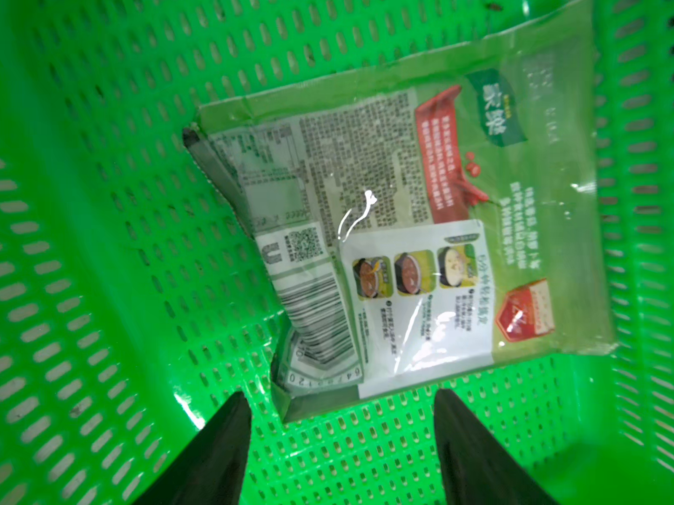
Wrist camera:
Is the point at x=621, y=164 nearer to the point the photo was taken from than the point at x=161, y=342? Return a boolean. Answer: true
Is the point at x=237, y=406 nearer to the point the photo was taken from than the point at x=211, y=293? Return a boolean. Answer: true
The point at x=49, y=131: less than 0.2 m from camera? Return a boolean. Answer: true
